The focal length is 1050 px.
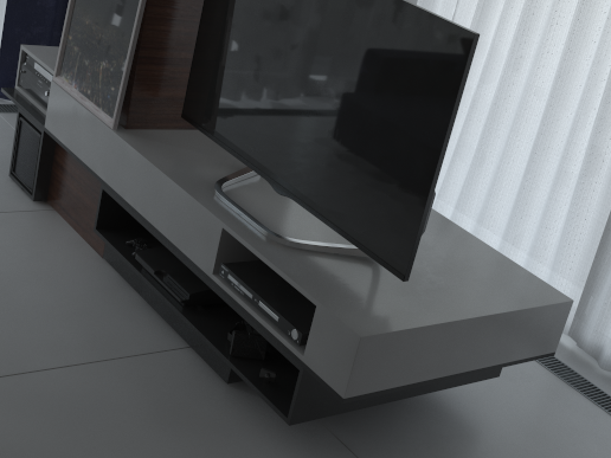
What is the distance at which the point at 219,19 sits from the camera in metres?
3.47

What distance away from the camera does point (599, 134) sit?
3.87 meters

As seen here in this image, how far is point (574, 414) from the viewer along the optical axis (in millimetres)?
3581

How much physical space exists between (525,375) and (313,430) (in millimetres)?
988

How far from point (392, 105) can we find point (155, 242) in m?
1.31

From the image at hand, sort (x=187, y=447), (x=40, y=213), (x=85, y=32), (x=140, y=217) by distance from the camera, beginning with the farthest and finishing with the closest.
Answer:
1. (x=40, y=213)
2. (x=85, y=32)
3. (x=140, y=217)
4. (x=187, y=447)

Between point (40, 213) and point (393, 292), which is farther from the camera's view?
point (40, 213)

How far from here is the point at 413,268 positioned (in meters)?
3.15

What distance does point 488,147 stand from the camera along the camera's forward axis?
4.36 m

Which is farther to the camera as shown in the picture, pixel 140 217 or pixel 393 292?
pixel 140 217

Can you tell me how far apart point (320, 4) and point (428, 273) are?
86cm

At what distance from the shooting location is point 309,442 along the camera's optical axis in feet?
10.2

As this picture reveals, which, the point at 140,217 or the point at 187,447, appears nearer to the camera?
the point at 187,447

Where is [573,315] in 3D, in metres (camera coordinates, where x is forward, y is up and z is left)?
(4.06, -0.34, -1.06)

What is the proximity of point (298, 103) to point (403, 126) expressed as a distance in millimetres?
467

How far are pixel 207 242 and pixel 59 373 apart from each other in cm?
57

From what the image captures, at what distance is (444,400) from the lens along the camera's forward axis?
3.48 m

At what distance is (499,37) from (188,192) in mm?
1659

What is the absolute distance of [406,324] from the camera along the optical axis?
2.79 meters

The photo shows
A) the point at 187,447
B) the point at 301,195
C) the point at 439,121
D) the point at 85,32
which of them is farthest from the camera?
the point at 85,32

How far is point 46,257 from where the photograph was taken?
381 centimetres

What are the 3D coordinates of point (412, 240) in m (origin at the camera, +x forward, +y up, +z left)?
(2.80, -0.03, -0.29)

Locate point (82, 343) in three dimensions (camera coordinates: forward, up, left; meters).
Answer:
(3.33, -0.35, 0.69)
